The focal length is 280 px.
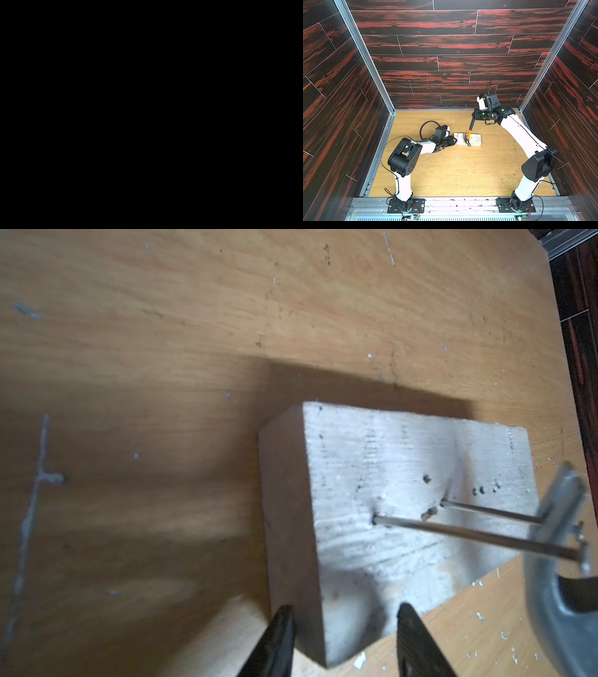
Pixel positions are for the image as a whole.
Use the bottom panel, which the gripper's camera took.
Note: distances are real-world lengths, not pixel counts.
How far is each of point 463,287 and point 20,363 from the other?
30.3cm

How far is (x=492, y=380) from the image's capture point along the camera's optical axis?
0.252 m

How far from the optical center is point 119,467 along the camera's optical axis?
0.321 feet

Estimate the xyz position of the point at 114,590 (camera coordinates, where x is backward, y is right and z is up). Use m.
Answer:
(-0.093, -0.055, -0.039)

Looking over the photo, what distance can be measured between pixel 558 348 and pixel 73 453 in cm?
60.4

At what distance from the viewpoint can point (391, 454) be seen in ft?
0.355

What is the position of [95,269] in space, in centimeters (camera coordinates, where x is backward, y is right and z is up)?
(-10.3, -6.5, 5.6)

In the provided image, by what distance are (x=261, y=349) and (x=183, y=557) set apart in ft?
0.276

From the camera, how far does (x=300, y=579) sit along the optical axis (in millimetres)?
94

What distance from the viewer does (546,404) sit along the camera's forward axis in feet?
1.107

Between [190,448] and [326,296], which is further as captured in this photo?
[326,296]

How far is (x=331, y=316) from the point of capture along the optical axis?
0.153 meters

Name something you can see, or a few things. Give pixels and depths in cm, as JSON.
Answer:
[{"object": "wooden block", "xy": [385, 473], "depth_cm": 10.5}]

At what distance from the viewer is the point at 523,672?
0.216 m

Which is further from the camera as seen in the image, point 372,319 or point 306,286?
point 372,319

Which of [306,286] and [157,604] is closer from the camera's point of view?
[157,604]

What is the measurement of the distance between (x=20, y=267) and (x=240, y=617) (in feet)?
0.405

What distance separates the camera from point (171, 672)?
9.7cm
